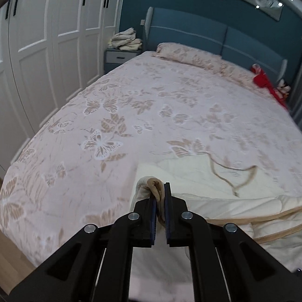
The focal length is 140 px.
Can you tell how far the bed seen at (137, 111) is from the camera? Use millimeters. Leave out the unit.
525
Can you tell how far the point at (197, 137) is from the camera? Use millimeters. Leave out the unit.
479
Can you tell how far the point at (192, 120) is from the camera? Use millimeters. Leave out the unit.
540
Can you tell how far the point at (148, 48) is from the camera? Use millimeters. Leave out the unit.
1435
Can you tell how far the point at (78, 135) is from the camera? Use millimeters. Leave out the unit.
404
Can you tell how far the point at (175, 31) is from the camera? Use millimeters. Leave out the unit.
1213
